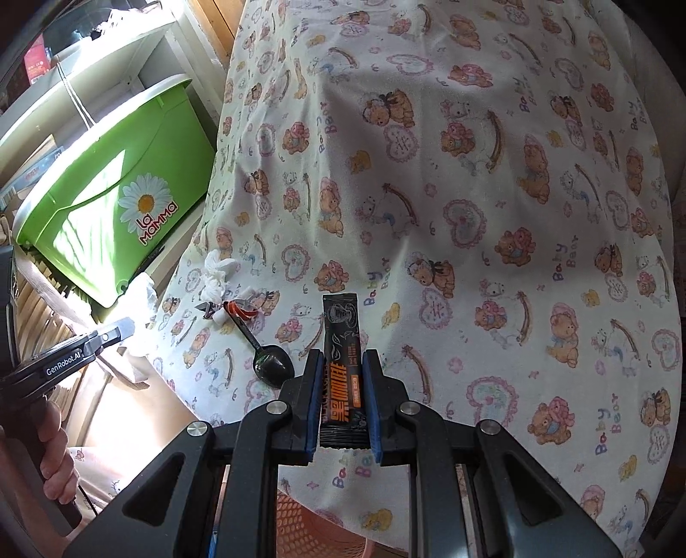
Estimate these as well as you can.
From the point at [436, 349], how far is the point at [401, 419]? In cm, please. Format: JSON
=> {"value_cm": 9.5}
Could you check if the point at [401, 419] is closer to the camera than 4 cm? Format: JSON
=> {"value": false}
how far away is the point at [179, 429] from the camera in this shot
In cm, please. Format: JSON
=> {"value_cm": 43.9}
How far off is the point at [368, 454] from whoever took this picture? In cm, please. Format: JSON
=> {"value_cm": 13.0}
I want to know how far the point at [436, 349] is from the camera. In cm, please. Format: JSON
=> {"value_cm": 15.9}
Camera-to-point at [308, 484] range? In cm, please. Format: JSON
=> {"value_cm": 13.3}
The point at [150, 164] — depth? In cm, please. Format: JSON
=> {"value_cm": 34.8}
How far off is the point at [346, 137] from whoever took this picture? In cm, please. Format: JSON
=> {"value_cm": 17.1}
